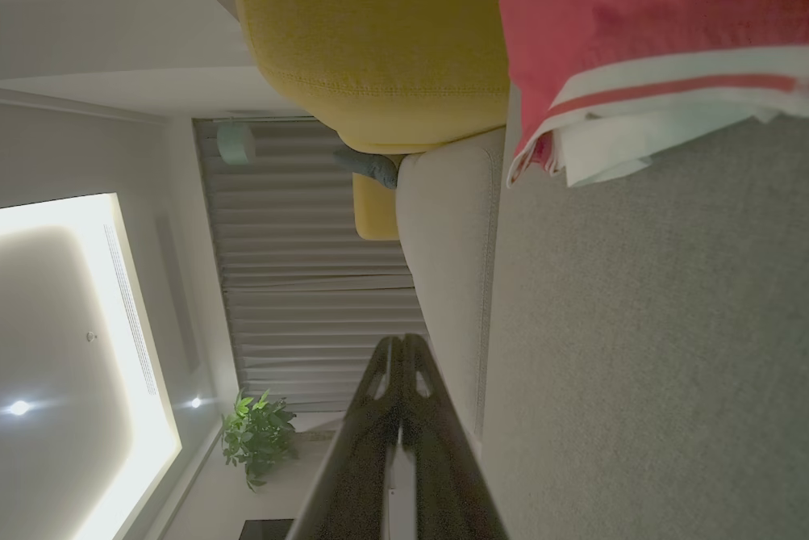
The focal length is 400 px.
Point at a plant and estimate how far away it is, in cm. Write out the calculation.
Location: (256, 426)
Edges: (227, 459), (286, 410)
Size in the image = √((286 - 227)² + (459 - 410)²) = 77 px
Actual size ≈ 71.2 cm
Distance = focal length × actual size / size in the image = 400 × 71.2 / 77 = 369.9 cm
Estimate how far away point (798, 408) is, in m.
0.111
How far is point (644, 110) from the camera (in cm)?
11.6
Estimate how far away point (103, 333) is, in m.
2.668
